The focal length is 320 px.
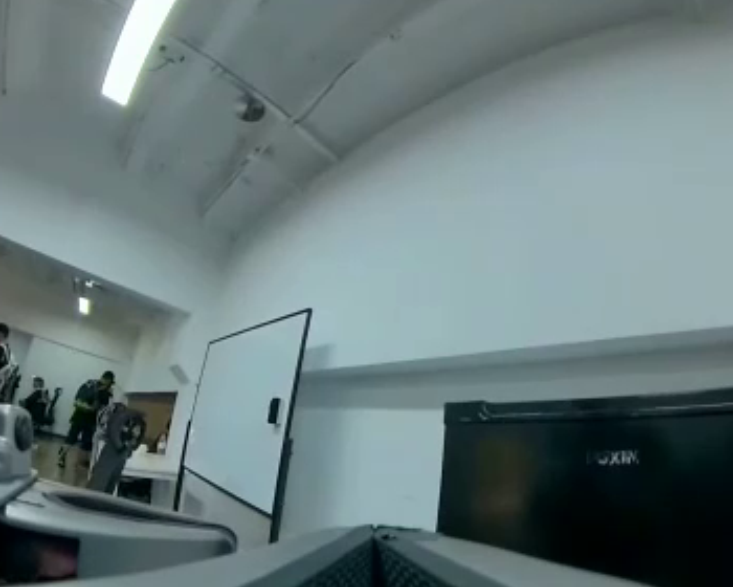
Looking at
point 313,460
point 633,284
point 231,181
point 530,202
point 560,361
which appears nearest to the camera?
point 633,284

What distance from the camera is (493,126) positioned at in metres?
1.32

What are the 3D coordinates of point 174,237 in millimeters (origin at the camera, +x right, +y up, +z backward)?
(-1817, 591, -2830)

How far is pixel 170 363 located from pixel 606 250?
3242mm

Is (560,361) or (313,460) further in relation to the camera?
(313,460)

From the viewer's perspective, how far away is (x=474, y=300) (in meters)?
1.00

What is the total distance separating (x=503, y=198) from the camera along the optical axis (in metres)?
1.11

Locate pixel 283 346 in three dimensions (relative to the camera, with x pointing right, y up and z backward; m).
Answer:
(-0.371, -0.231, -1.372)

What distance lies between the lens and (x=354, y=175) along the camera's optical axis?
1970mm

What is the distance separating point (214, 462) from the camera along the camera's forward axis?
141.3cm

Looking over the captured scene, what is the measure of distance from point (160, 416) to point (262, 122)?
3.36 metres

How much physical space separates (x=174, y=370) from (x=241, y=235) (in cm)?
145.3

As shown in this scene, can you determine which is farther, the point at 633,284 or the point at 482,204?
the point at 482,204

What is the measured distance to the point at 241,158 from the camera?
2582mm

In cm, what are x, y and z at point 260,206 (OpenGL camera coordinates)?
(-95.8, 81.5, -287.1)

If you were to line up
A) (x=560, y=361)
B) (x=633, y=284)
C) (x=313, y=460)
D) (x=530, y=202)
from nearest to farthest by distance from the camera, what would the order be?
(x=633, y=284)
(x=560, y=361)
(x=530, y=202)
(x=313, y=460)

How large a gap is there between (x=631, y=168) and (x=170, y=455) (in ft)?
10.91

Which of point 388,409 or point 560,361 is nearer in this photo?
point 560,361

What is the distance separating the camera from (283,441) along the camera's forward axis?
1.10 m

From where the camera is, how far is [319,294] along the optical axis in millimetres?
1640

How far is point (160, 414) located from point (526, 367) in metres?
4.04

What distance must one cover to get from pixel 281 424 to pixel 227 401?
583mm

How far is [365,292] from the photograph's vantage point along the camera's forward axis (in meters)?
1.39
